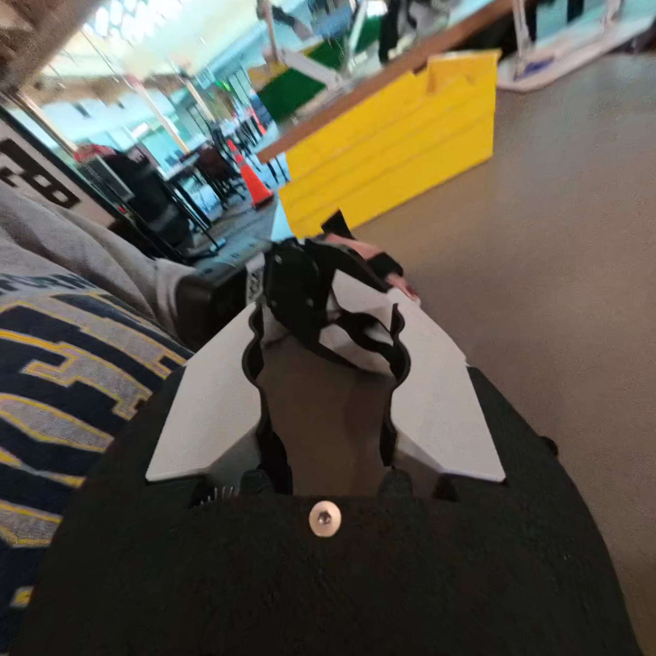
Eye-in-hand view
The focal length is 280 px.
Input: Which is at a greater distance from the camera, the grey sleeve at <89, 255> or the spot at <364, 76>?
Output: the spot at <364, 76>
Input: In terms of depth, which comes first from the camera: the yellow bin at <390, 156> or the table at <550, 248>?
Output: the table
Input: Work out whether the spot at <84, 278> or the spot at <494, 181> is the more distant one.
Output: the spot at <494, 181>
Input: Nearer to camera: the spot at <111, 464>, or the spot at <302, 442>?
Output: the spot at <111, 464>
